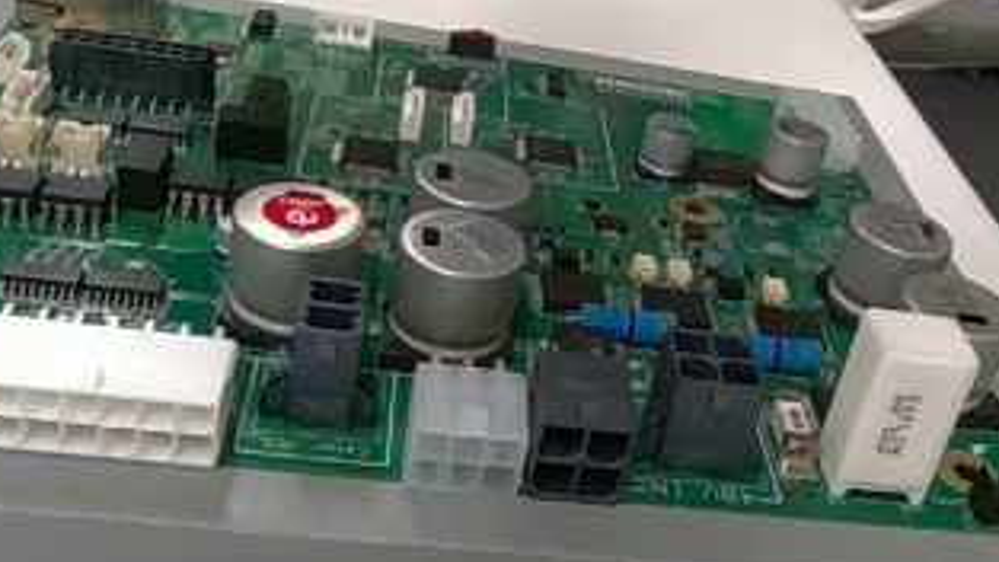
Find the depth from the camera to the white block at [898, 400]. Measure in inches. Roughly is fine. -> About 6 inches from the camera.
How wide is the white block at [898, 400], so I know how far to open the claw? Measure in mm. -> About 16 millimeters across.
